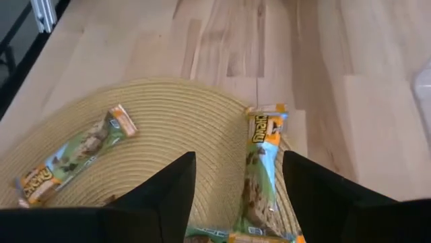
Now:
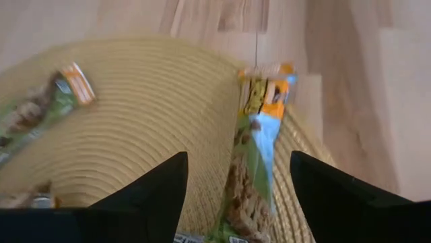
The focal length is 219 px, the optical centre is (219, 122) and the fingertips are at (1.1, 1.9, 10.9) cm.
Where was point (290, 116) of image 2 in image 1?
[284, 141]
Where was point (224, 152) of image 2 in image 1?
[239, 170]
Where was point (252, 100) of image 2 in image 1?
[257, 133]
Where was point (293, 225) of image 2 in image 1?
[290, 220]
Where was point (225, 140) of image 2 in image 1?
[239, 161]
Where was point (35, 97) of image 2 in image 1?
[97, 133]
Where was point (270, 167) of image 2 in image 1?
[273, 179]
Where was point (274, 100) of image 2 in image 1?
[273, 132]
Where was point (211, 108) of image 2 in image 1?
[226, 137]
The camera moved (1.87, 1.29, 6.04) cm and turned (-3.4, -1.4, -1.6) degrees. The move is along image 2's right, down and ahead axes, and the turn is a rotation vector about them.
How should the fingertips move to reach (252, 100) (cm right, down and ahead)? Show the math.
Match in image 1: (257, 133)
Lens distortion: small
With the camera's turn undone = (257, 133) rotated by (3.4, 1.4, 1.6) degrees = (262, 121)
Shift in y = 121 - 100 = 21 px
Pixels from centre = 121 - 122 = -1 px
Depth = (focal length * move down - pixels from centre * move ahead) / shift = (219 * 1.29 - (-1) * 6.04) / 21 = (282.51 - (-6.04)) / 21 = 288.55 / 21 = 13.7 cm
Right of the camera = (x - centre x) * depth / focal length = (252 - 219) * 13.7 / 219 = 2.1 cm
Down from the camera = (y - centre y) * depth / focal length = (100 - 122) * 13.7 / 219 = -1.4 cm
From the fingertips = (right, down, depth) - fingertips = (2.1, -1.4, 13.7) - (1.1, 1.9, 10.9) = (1.0, -3.3, 2.8) cm
Between the fingers? no
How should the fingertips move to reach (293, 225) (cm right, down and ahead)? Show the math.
Match in image 1: (290, 220)
Lens distortion: small
With the camera's turn undone = (290, 220) rotated by (3.4, 1.4, 1.6) degrees = (292, 207)
Shift in y = 207 - 225 = -18 px
Pixels from centre = 207 - 122 = 85 px
Depth = (focal length * move down - pixels from centre * move ahead) / shift = (219 * 1.29 - 85 * 6.04) / (-18) = (282.51 - 513.4) / (-18) = -230.89 / (-18) = 12.8 cm
Right of the camera = (x - centre x) * depth / focal length = (293 - 219) * 12.8 / 219 = 4.3 cm
Down from the camera = (y - centre y) * depth / focal length = (225 - 122) * 12.8 / 219 = 6.0 cm
From the fingertips = (right, down, depth) - fingertips = (4.3, 6.0, 12.8) - (1.1, 1.9, 10.9) = (3.2, 4.1, 1.9) cm
Between the fingers? no
